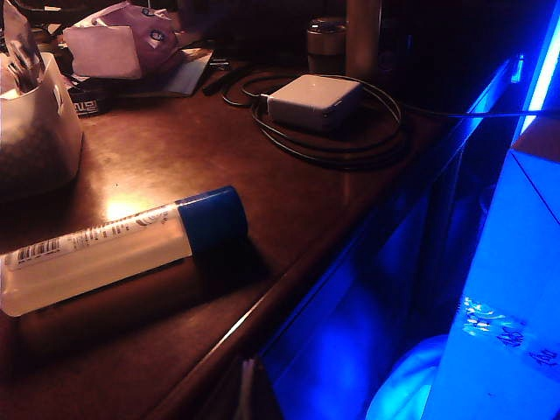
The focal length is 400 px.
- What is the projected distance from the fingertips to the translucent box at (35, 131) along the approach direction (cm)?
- around 24.8 cm
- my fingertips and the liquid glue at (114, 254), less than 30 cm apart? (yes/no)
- yes
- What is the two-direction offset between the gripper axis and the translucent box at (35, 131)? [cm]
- left by 20.2 cm, down by 3.6 cm
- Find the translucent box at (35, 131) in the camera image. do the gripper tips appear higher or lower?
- lower
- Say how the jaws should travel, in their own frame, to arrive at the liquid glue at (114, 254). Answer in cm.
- left by 9.7 cm, down by 6.8 cm, forward by 12.7 cm
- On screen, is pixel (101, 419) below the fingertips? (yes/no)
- yes
